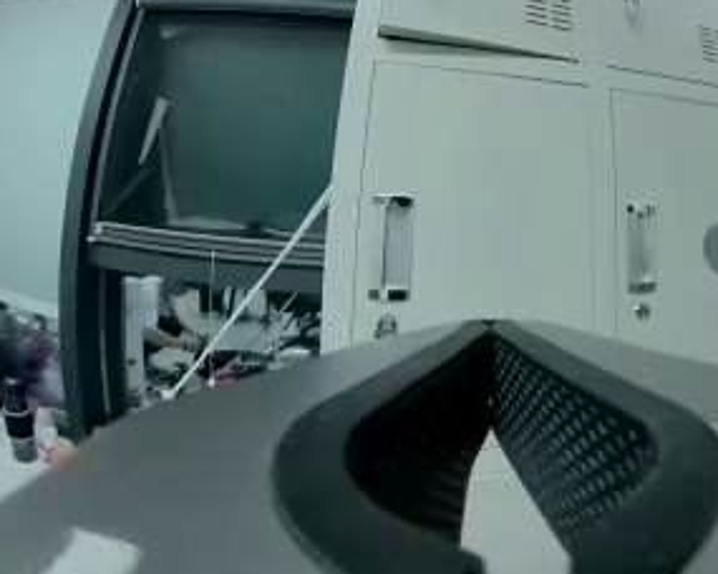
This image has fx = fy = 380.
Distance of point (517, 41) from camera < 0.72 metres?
Yep
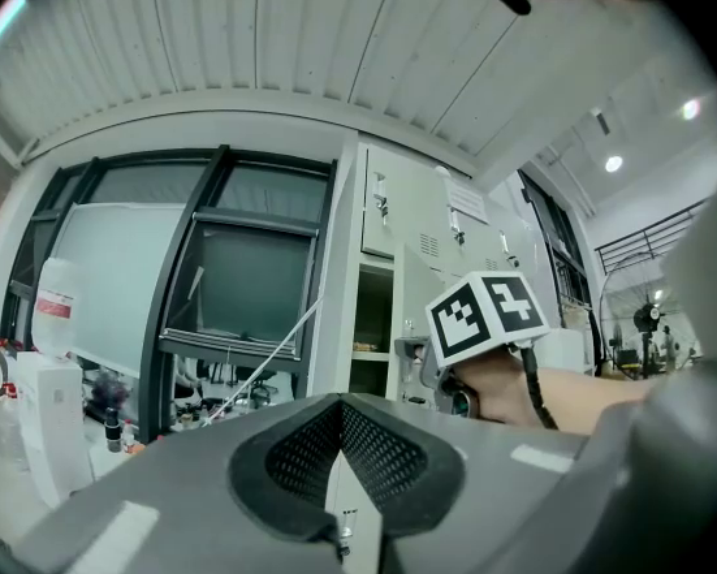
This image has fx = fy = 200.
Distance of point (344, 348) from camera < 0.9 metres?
Yep
